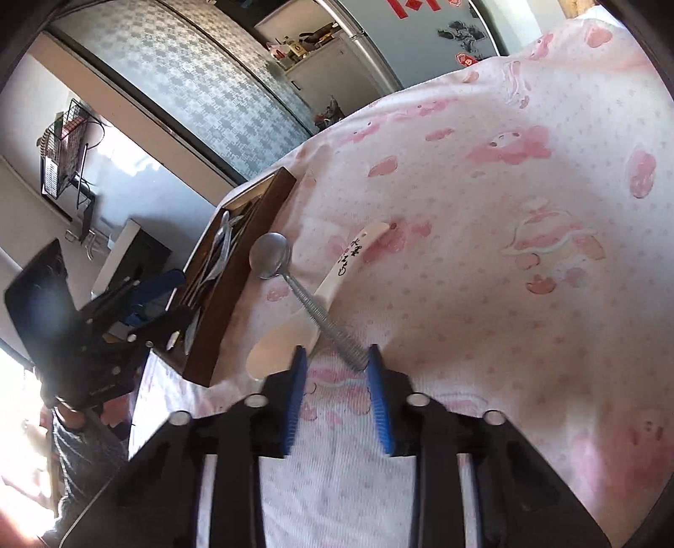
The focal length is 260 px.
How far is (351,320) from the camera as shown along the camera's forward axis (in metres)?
0.152

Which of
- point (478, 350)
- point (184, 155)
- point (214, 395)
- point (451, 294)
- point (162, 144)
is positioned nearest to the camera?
point (478, 350)

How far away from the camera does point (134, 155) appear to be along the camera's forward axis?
0.562 meters

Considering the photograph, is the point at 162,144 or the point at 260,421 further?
the point at 162,144

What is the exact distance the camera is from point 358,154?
260 millimetres

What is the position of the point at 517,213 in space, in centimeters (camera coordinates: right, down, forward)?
(10.1, -3.9, 11.4)

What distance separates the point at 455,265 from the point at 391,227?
59 mm

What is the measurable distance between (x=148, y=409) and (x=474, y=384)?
0.447 m

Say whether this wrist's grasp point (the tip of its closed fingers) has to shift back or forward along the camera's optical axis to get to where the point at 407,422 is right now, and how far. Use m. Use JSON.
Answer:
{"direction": "back", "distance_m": 0.059}

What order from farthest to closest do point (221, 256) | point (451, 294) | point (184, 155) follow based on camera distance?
point (184, 155), point (221, 256), point (451, 294)

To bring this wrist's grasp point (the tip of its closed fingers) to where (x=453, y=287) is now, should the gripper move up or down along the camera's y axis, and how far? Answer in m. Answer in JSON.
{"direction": "up", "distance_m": 0.035}

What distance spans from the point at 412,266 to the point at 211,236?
0.366 m

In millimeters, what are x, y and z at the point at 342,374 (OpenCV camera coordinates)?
(4, 50, 136)

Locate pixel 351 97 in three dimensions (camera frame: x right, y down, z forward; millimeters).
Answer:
(125, -1479, 1656)

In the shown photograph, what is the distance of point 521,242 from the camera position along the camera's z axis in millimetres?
106

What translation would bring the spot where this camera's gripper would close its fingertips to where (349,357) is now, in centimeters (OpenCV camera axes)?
(0.6, 0.3, 0.8)

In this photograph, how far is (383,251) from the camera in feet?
0.537

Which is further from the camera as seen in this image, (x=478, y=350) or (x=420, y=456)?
(x=478, y=350)

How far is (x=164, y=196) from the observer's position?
28.54 inches

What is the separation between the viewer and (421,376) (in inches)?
4.31

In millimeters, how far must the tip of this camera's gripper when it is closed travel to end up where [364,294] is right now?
44

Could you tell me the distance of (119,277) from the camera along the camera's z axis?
75.7 cm

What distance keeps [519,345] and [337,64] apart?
2143mm

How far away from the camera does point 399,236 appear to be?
162 millimetres

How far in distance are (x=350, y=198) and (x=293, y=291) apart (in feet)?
0.321

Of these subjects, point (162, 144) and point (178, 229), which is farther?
point (178, 229)

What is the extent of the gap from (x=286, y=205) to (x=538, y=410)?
0.974ft
